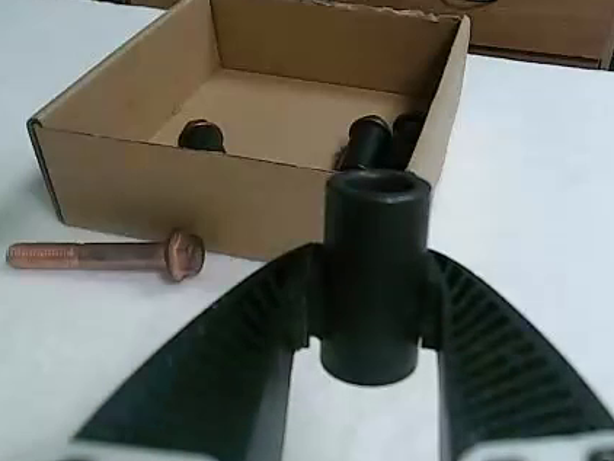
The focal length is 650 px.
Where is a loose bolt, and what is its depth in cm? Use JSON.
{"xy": [105, 253], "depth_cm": 25.0}
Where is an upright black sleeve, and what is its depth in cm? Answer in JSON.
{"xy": [374, 256], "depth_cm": 11.6}
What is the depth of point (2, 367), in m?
0.220
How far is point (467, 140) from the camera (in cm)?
35.1
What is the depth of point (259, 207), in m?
0.248
